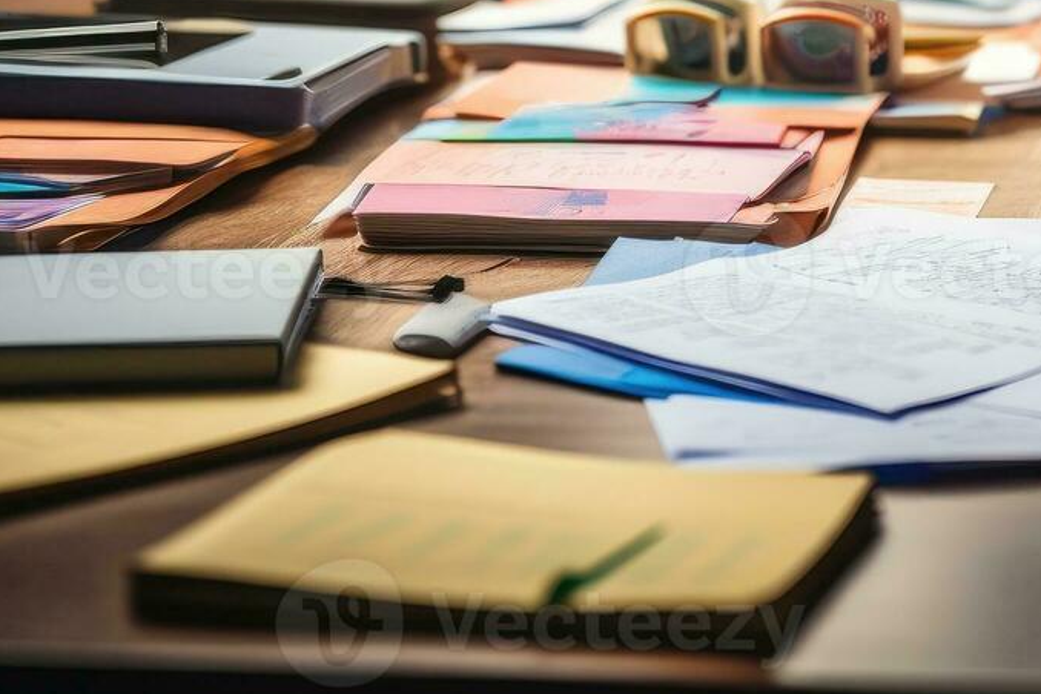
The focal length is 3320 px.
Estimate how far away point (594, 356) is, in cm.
118.7
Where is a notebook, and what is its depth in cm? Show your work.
Pixel: (513, 539)
Endpoints: (142, 553), (866, 533)
Apparent size = sqrt((866 - 142)**2 + (553 - 533)**2) = 724 px
Physical size ~ 22.6 cm
Depth = focal length * physical size / apparent size = 3320 * 22.6 / 724 = 103.6 cm
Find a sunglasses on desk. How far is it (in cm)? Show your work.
Pixel: (768, 37)
Endpoints: (627, 29), (900, 42)
Apparent size = sqrt((900 - 627)**2 + (42 - 29)**2) = 273 px
Physical size ~ 12.7 cm
Depth = focal length * physical size / apparent size = 3320 * 12.7 / 273 = 154.4 cm
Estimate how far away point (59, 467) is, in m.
1.08
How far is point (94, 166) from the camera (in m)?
1.38
